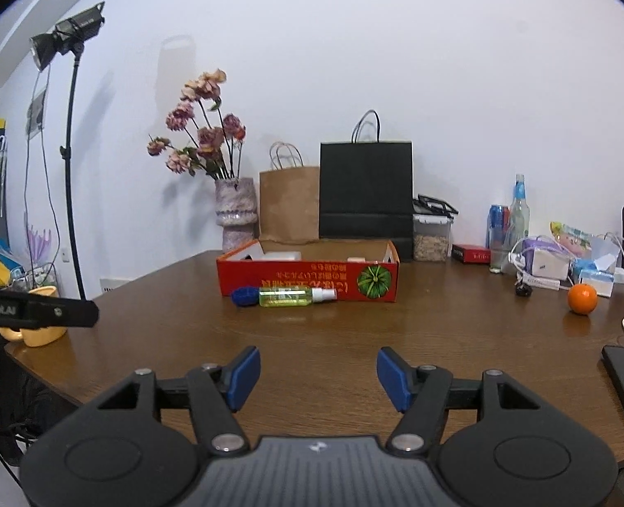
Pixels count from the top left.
**How far is pixel (x=79, y=279) from me, looking through this camera, in millimeters? Reply in plain English.**
The distance from the camera to pixel (x=79, y=279) comes out to 903 millimeters.

**Report the depth value at pixel (x=541, y=265). (Unit: millimeters) Reply in plain English.**
The scene depth at pixel (x=541, y=265) is 549 millimeters.

**Which object has the greater depth, pixel (x=144, y=296) or pixel (x=541, y=223)? Reply in plain English.**
Between pixel (x=144, y=296) and pixel (x=541, y=223), the more distant from the lens is pixel (x=541, y=223).

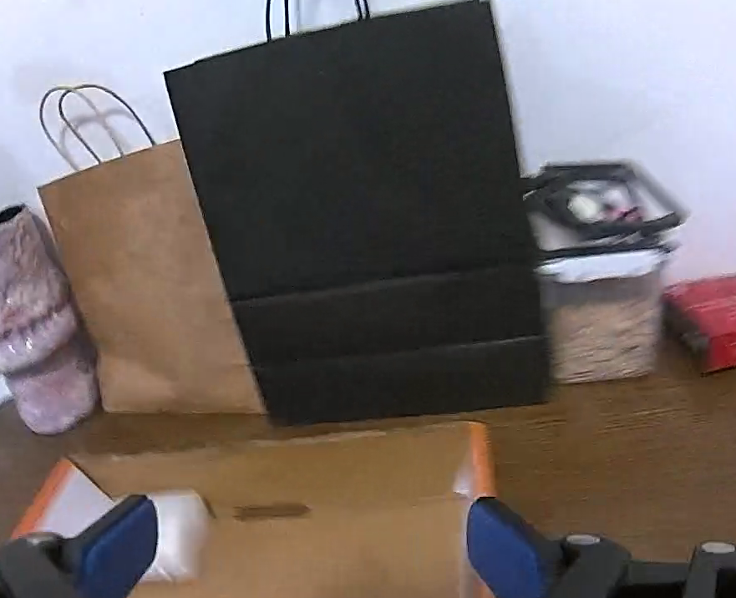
**How far is pixel (x=198, y=159) from me, looking through this camera, in millimeters? Reply in plain English.**
The distance from the camera to pixel (x=198, y=159) comes out to 473 millimeters.

**Report the depth value at pixel (x=584, y=458). (Unit: millimeters) Reply in plain English.**
The scene depth at pixel (x=584, y=458) is 447 millimeters.

**Which object has the greater depth, pixel (x=119, y=493) or pixel (x=299, y=570)? Reply in plain English.**
Between pixel (x=119, y=493) and pixel (x=299, y=570), the more distant from the lens is pixel (x=119, y=493).

